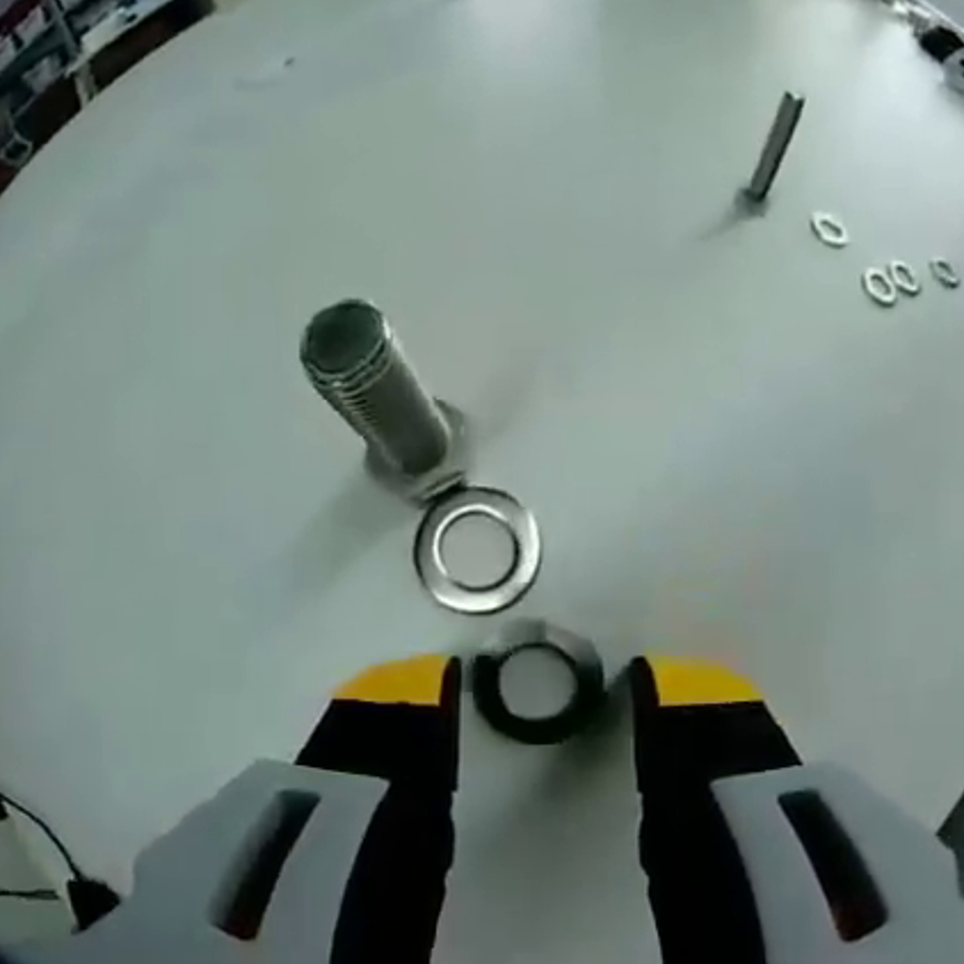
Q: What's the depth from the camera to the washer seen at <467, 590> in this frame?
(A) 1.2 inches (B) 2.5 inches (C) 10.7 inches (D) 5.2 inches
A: (D)
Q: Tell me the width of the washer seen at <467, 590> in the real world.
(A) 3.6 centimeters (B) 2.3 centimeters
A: (A)
